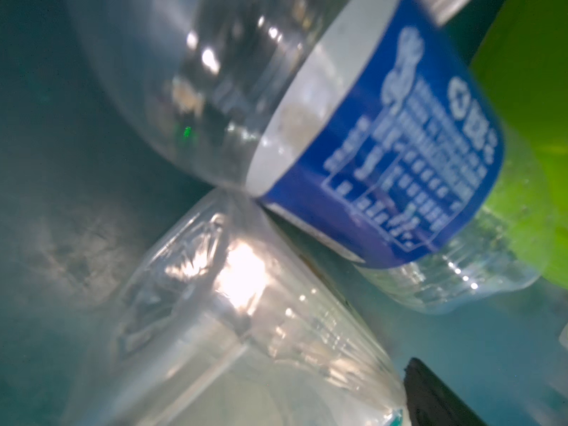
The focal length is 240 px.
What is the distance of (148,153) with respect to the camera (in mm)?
86

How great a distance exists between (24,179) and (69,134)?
1.9 cm

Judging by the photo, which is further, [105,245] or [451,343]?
[451,343]

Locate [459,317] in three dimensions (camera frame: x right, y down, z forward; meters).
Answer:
(0.126, 0.070, 0.159)

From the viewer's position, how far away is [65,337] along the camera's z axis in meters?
0.096

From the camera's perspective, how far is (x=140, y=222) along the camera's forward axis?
92 mm

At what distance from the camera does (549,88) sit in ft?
0.250

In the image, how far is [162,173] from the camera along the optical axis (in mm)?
89

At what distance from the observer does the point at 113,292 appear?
0.314ft

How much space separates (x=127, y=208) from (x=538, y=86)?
5.82 inches

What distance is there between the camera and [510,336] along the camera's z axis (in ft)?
0.608

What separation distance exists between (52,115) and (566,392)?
1.714 ft

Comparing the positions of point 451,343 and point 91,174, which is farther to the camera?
point 451,343

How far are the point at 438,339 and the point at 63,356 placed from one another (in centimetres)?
21.3

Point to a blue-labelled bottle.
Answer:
(386, 147)

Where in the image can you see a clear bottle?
(238,332)

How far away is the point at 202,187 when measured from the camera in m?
0.094

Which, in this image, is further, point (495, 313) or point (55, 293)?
point (495, 313)

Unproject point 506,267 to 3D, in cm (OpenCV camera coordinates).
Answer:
(6.8, 1.5, 6.8)
